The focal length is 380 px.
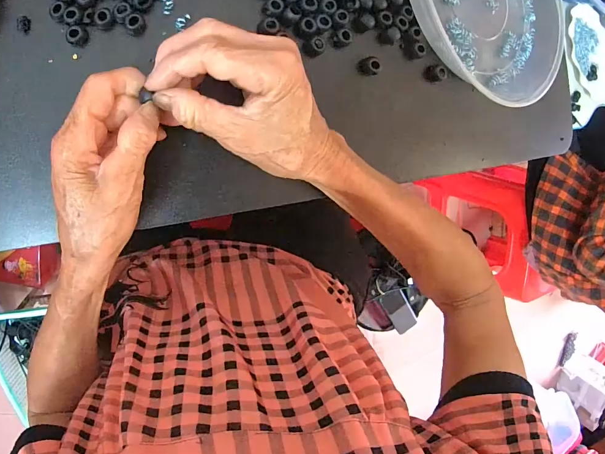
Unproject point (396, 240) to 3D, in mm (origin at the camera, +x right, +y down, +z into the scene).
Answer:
(76, 12, 296)

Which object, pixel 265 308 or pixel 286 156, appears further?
pixel 265 308

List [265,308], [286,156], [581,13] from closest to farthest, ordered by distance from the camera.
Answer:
1. [286,156]
2. [265,308]
3. [581,13]

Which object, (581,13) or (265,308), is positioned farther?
(581,13)

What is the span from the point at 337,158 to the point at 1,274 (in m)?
0.977

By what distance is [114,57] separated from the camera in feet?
0.736

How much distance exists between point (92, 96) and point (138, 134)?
37 mm

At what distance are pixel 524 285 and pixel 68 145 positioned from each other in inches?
39.12

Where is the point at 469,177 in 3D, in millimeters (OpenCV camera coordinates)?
(484, -132, 1009)

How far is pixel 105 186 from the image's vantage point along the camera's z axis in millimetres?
186

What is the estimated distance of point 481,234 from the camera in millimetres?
1417

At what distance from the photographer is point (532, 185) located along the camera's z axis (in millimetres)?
749

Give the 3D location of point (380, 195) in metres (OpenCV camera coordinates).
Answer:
(0.056, -0.022, 0.263)

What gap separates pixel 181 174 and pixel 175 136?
0.028 meters

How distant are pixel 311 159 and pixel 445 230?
5.36 inches

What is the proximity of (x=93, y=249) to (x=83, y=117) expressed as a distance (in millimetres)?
76

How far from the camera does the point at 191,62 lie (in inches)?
7.11

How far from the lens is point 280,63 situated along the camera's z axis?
18.6cm

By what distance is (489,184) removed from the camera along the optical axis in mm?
957

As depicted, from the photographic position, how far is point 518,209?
2.885 ft

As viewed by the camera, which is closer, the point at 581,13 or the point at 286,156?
the point at 286,156

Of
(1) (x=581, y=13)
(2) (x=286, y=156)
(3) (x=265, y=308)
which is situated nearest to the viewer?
(2) (x=286, y=156)

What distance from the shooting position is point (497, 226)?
1.399 m
